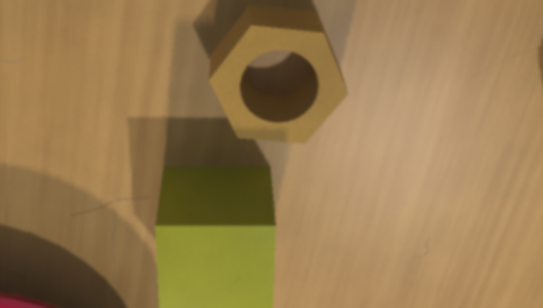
[INFO] distance from camera to the block at (215, 243): 10.2 in
[INFO] depth at the spot at (249, 191): 10.8 in
[INFO] the spot at (156, 101) depth: 10.9 in
[INFO] sensor-to-spot at (291, 0) distance: 10.3 in
[INFO] estimated depth of the nut at (285, 109): 10.5 in
[INFO] lens-to-spot at (53, 7) distance: 10.2 in
[INFO] estimated depth of the spot at (42, 204): 11.6 in
[INFO] depth at the spot at (153, 137): 11.1 in
